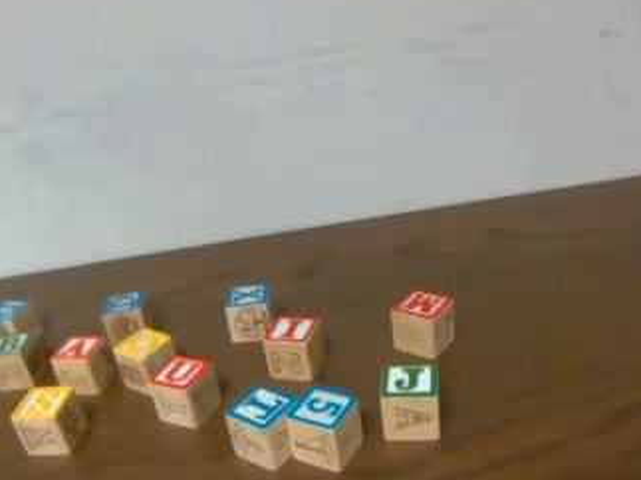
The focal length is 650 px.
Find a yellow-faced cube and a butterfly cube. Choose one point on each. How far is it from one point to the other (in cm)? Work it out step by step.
Yellow-faced cube: at (50, 421), depth ~ 37.4 cm
Butterfly cube: at (256, 413), depth ~ 34.4 cm
Offset in the image plane ~ 12.1 cm
Depth offset = 37.4 - 34.4 = 3.0 cm
Total distance = sqrt(offset in the image plane**2 + depth offset**2) = sqrt(12.1**2 + 3.0**2) = 12.5 cm
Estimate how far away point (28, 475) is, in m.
0.38
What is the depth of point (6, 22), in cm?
52.7
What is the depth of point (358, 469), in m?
0.34
